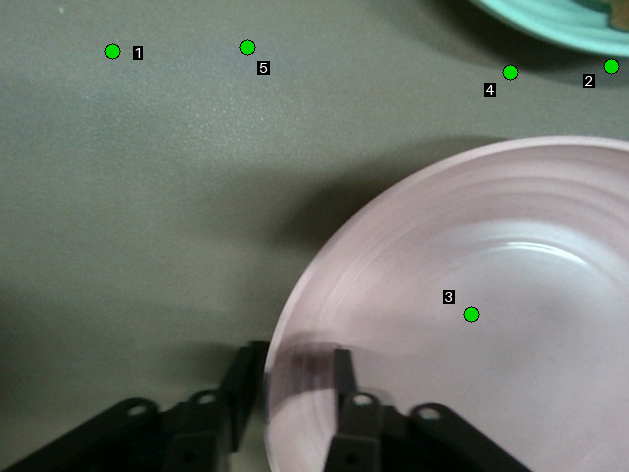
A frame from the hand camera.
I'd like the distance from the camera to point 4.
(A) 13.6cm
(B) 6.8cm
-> A
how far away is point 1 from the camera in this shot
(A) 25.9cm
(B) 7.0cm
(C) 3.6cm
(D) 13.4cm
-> D
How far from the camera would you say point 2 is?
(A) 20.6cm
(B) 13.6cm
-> B
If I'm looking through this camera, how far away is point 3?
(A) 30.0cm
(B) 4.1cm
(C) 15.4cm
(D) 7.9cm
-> C
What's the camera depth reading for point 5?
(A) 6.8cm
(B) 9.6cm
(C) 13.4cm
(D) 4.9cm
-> C
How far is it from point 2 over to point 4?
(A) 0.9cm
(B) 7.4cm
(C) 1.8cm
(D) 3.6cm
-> D
